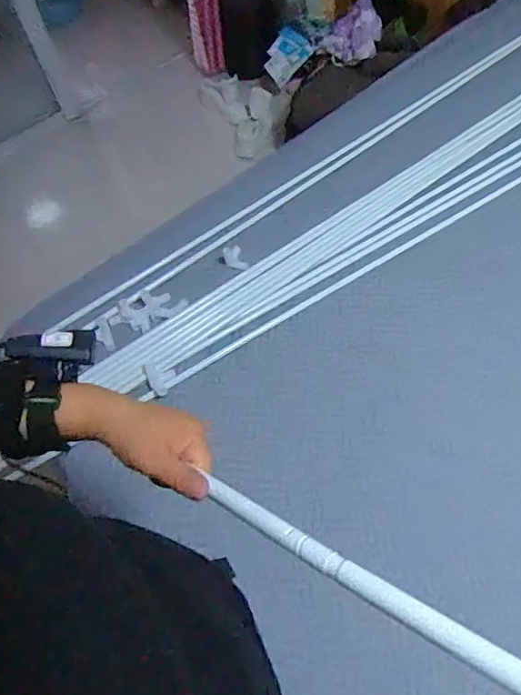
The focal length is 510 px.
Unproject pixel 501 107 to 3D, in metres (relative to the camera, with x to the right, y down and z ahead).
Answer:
(0.665, -0.661, 1.315)

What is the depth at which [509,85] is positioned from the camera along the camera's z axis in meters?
1.353

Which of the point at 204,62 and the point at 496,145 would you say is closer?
the point at 496,145

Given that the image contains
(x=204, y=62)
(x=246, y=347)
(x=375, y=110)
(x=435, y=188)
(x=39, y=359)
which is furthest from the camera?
(x=204, y=62)

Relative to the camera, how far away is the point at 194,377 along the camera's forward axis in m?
1.034

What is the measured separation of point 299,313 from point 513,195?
62.0 cm

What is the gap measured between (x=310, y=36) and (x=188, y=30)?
0.588m

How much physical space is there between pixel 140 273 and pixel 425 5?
4.609 ft

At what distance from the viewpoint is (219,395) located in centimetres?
102.2

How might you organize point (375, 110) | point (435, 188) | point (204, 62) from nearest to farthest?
point (435, 188) < point (375, 110) < point (204, 62)

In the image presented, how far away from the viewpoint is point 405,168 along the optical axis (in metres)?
1.252

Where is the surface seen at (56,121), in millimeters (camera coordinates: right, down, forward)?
(-995, -1105, 2390)

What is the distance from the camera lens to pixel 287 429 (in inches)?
39.11

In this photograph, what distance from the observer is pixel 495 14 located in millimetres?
1500

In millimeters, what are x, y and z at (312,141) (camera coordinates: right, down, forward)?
(142, -565, 1331)

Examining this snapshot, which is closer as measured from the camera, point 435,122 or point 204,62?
point 435,122

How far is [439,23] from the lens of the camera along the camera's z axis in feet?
5.418

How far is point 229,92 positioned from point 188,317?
1599mm

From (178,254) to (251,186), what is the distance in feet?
0.914

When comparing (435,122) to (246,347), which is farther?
(435,122)

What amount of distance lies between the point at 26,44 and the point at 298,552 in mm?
2531

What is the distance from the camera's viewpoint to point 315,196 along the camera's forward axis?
1232mm

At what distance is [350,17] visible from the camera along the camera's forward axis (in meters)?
1.715
